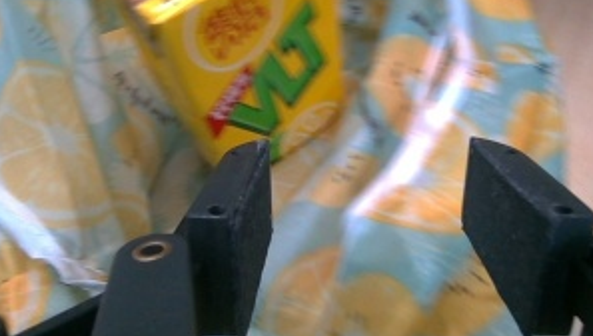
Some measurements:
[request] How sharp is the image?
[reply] It's rather blurry and grainy, especially away from the gripper.
[request] Tell me which of pixel (x=152, y=141) and pixel (x=172, y=11) is more distant from the lens.
[reply] pixel (x=152, y=141)
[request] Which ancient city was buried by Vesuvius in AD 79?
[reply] Pompeii was buried when Vesuvius erupted in AD 79.
[request] Which is closer: pixel (x=208, y=133), pixel (x=256, y=251)?
[reply] pixel (x=256, y=251)
[request] Quick one: depth of pixel (x=238, y=215) in meters? No need to be exact. Digits only.
[reply] 0.07
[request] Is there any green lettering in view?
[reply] Yes, on the box.
[request] Quick one: depth of the carton at pixel (x=232, y=29) in meters? No need to be exact. Digits only.
[reply] 0.13
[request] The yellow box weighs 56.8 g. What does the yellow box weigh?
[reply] 56.8 g
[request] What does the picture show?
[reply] A black two-fingered gripper is over a blue bag or cloth with a citrus print, with a yellow box lying on it.
